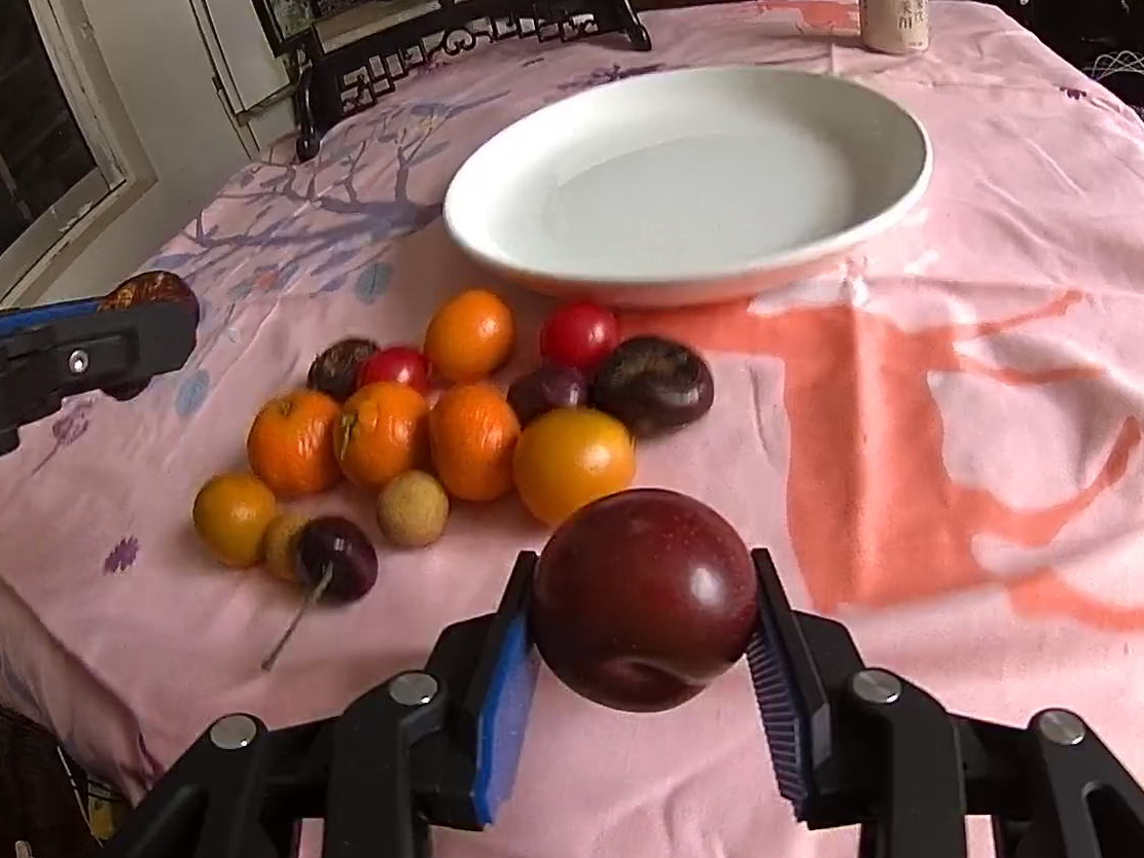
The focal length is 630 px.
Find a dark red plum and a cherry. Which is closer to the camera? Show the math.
Dark red plum: pixel (645, 595), depth ≈ 9.2 cm
Cherry: pixel (337, 558), depth ≈ 18.0 cm
Compare the depths: 9.2 < 18.0
Closer to the camera: dark red plum
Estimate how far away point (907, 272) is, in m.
0.254
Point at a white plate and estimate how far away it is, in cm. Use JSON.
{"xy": [688, 185], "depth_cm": 33.0}
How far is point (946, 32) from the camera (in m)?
0.504
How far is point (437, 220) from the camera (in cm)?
36.6
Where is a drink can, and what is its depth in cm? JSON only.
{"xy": [896, 5], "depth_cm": 43.8}
